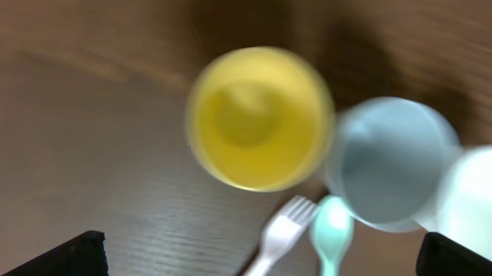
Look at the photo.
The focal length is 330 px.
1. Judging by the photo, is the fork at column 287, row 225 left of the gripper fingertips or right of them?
right
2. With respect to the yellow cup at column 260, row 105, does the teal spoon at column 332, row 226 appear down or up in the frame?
down
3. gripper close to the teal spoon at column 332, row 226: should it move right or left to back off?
left
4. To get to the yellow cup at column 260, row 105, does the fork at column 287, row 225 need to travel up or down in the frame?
up
